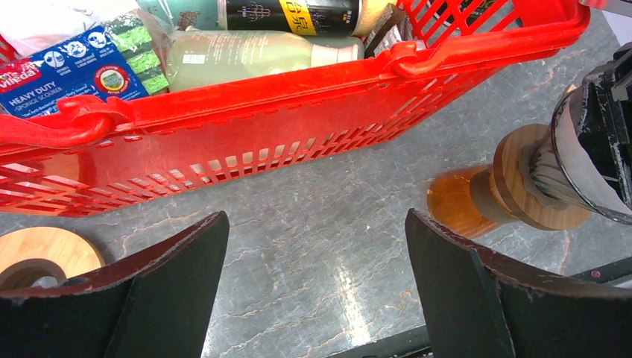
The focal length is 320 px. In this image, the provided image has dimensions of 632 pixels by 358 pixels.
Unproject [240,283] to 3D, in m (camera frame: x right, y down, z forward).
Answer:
(-0.087, 0.111, 0.346)

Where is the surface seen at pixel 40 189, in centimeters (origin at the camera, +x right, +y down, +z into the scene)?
(-18.8, 0.7, 21.4)

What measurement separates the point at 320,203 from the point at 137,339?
31.6 centimetres

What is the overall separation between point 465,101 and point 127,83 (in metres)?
0.429

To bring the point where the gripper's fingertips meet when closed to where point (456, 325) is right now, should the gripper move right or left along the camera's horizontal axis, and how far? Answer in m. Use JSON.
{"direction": "right", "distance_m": 0.042}

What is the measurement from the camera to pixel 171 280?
9.1 centimetres

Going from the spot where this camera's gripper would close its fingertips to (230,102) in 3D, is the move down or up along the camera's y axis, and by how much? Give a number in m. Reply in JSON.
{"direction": "up", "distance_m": 0.055}

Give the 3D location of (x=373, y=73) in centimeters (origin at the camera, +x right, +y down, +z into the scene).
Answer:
(2.7, -5.6, 17.0)

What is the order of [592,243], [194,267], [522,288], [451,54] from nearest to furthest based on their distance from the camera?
[522,288], [194,267], [451,54], [592,243]

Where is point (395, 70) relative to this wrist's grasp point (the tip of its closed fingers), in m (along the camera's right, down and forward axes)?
(0.041, -0.076, 0.019)

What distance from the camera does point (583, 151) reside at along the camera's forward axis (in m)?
0.213

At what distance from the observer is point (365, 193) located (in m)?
0.402

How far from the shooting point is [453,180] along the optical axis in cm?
39.1

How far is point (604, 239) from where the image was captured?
450 mm

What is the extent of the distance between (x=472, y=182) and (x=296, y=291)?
0.227 metres

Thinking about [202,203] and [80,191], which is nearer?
[80,191]

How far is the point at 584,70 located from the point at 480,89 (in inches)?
8.58

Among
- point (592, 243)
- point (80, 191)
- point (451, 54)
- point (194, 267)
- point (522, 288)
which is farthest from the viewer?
point (592, 243)

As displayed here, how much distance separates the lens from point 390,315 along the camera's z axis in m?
0.366

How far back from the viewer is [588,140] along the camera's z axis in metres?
0.213

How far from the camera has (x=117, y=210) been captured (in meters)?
0.343

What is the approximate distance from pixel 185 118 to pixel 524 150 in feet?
0.935

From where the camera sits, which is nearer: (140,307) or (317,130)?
(140,307)

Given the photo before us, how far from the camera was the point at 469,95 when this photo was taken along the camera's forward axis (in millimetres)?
478

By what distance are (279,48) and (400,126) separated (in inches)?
5.84

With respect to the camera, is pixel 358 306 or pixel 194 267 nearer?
pixel 194 267

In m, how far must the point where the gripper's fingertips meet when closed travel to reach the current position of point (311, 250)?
0.230
